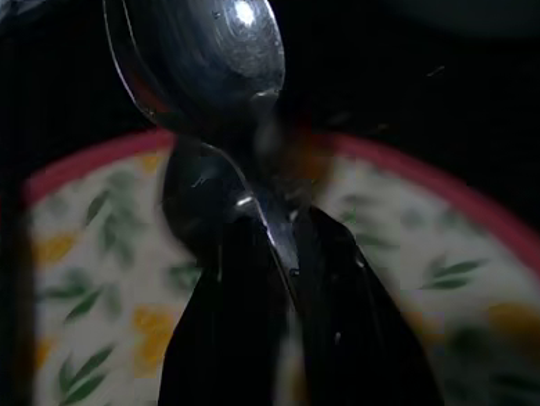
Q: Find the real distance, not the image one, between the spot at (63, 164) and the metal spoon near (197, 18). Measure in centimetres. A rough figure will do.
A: The spot at (63, 164) and the metal spoon near (197, 18) are 10 cm apart.
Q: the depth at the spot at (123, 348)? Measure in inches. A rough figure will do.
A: Relative to the camera, the spot at (123, 348) sits at a depth of 6 in.
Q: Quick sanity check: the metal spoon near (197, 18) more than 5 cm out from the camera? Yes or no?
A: yes
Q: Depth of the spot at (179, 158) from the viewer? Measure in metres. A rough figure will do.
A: The spot at (179, 158) lies at roughly 0.17 m from the camera.
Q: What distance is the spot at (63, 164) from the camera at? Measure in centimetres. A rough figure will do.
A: The spot at (63, 164) lies at roughly 20 cm from the camera.
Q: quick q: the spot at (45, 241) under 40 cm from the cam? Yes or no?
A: yes
